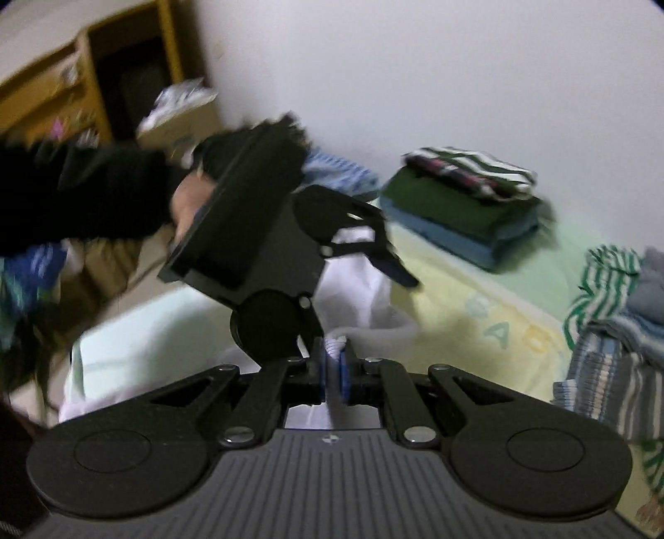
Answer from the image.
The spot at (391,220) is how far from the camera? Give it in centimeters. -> 51.2 centimeters
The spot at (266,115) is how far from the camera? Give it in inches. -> 47.0 inches
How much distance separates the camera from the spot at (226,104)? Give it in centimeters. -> 150.5 centimeters
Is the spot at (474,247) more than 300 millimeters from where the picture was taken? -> yes
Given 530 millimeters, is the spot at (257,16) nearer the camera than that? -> no
